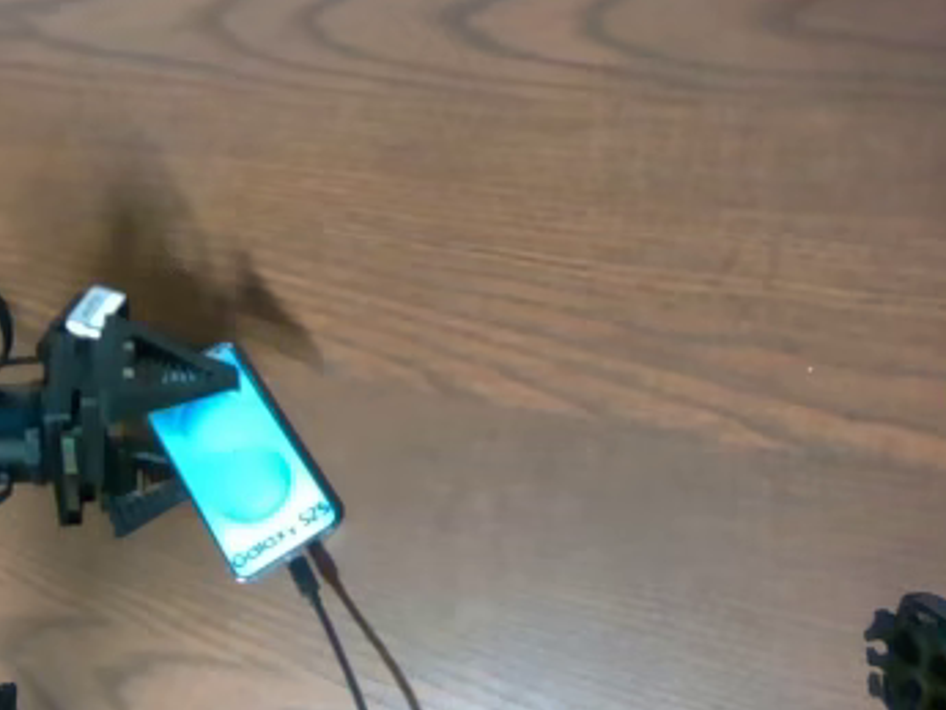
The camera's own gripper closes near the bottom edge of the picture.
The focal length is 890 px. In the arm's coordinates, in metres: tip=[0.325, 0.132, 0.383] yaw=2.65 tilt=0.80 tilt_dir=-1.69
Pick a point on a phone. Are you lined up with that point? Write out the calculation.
Phone: at (267, 503)
Where the gripper would land, going straight down: (680, 659)
Error right in the image ≈ -0.204 m
Error up in the image ≈ 0.079 m
Image right, in the arm's axes = (cos(yaw), sin(yaw)) = (cos(2.65), sin(2.65)) = (-0.882, 0.472)
Image up, in the arm's axes = (-sin(yaw), cos(yaw)) = (-0.472, -0.882)
Move = error right · image right + error up · image up = -0.204 · (-0.882, 0.472) + 0.079 · (-0.472, -0.882) = (0.143, -0.166) m
Goal = tip + move = (0.325, 0.132) + (0.143, -0.166) = (0.468, -0.034) m
Distance to move = √(0.143² + (-0.166)²) = 0.219 m
Lined up (within 0.02 m)? 0.219 ≥ 0.02, so no
